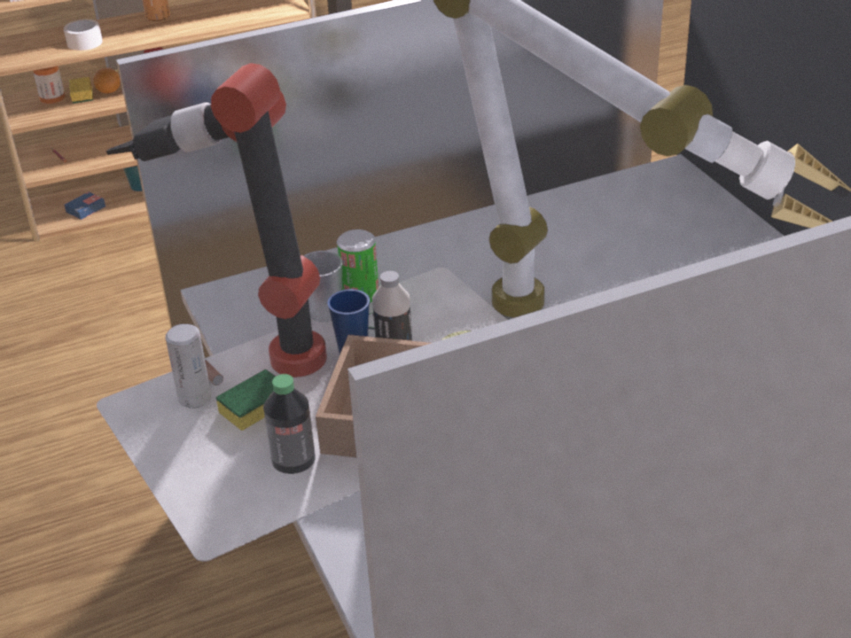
The can @ (358, 261) and point (311, 249) sit about 0.38 m from each other.
The can @ (358, 261) is at a depth of 2.16 m.
The depth of the sponge @ (246, 400) is 1.97 m.
The z-distance from the camera to the bottle @ (289, 427) is 1.83 m.
The 3D distance between the cup @ (348, 315) and the sponge @ (246, 400) comes to 0.21 m.
Straight-line distance, the bottle @ (289, 427) to point (215, 369): 0.28 m.
